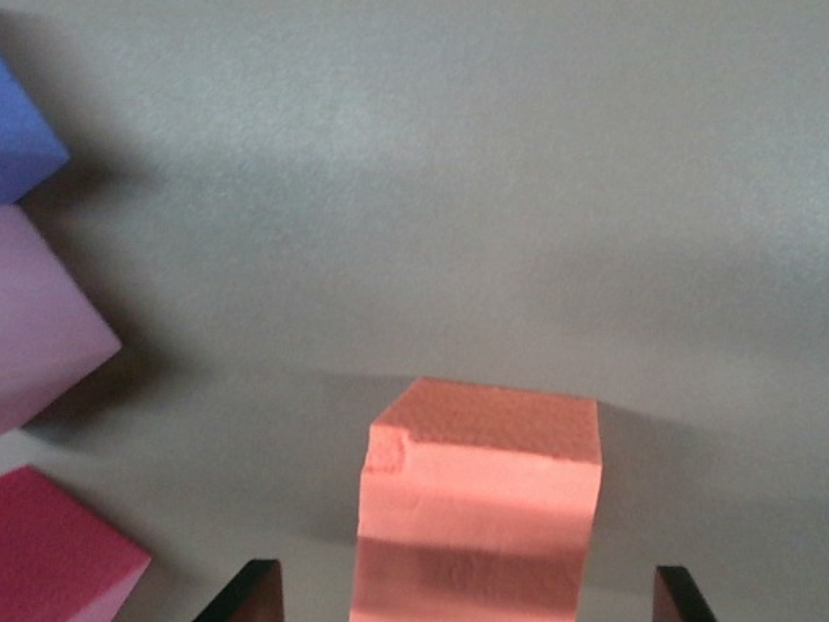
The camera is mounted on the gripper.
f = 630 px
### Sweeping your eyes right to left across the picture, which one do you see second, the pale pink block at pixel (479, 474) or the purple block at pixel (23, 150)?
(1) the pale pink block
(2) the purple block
2

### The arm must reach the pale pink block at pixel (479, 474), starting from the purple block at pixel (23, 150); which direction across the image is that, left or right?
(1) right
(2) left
1

